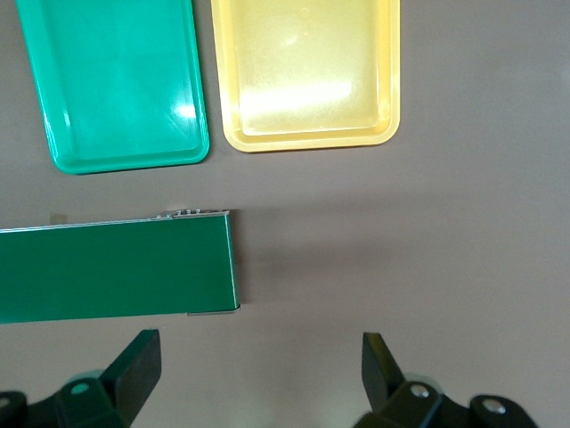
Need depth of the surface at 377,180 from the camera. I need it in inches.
22.0 inches.
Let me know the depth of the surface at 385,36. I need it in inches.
19.8 inches.
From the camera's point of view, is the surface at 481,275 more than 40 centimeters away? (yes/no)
Yes.
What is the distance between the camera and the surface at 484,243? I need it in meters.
0.574 meters.
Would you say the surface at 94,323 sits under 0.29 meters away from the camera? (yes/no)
No.
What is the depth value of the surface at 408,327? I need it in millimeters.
607 millimeters.
